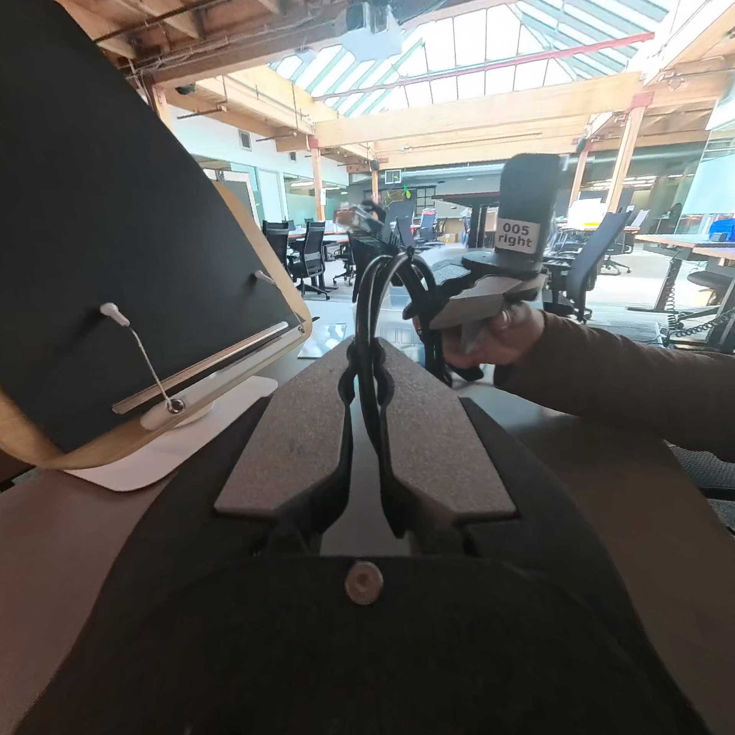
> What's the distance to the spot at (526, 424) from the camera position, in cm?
Roughly 35.5cm
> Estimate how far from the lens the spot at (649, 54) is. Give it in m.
Roughly 4.335m
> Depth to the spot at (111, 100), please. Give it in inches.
Roughly 13.0in
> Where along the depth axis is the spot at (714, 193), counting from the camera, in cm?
Roughly 426.4cm
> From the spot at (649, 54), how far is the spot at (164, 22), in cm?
Roughly 653.8cm
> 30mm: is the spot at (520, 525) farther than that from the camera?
Yep
